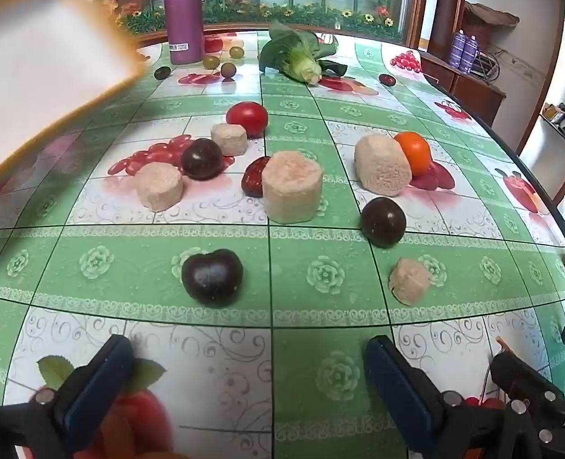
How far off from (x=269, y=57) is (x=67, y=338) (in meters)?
0.39

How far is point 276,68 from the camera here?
357 millimetres

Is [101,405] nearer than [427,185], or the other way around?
[101,405]

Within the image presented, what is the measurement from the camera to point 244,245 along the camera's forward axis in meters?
0.14

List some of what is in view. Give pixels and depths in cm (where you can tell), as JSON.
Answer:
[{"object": "purple bottle", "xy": [183, 7]}, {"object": "orange fruit", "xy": [414, 153], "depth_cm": 18.7}, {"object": "fruit-print tablecloth", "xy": [298, 443], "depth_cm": 8.2}, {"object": "red tomato", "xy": [247, 119], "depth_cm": 19.9}, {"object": "dark plum", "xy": [212, 278], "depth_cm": 11.0}, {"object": "bok choy", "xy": [298, 54], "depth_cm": 31.5}]

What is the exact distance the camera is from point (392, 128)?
0.27 m

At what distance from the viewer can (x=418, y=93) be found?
0.40 meters

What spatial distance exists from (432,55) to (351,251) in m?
1.56

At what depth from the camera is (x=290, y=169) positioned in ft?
0.47

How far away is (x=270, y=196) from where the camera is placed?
0.465 ft

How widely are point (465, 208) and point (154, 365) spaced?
0.24m

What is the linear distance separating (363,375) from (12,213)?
26.6cm

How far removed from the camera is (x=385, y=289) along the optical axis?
0.441 ft

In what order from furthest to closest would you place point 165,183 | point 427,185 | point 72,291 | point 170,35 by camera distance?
1. point 170,35
2. point 427,185
3. point 165,183
4. point 72,291

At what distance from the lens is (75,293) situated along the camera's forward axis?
0.11m

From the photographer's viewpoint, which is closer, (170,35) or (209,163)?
(209,163)

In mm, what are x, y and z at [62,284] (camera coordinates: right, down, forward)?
(-119, 27, 114)

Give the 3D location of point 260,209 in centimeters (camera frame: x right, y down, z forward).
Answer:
(-1.3, -1.2, 16.4)
